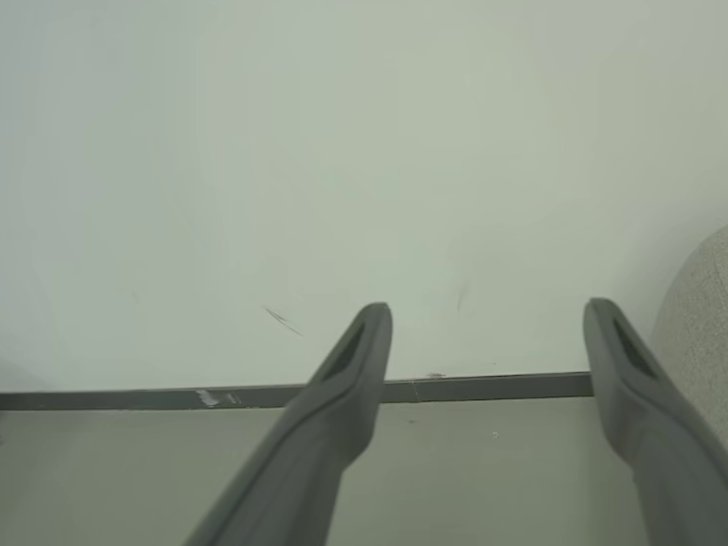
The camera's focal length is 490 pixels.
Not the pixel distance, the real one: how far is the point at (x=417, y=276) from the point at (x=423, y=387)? 19.2 cm
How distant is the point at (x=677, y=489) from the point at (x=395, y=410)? 66.4 cm
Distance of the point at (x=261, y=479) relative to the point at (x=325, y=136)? 45.4 cm
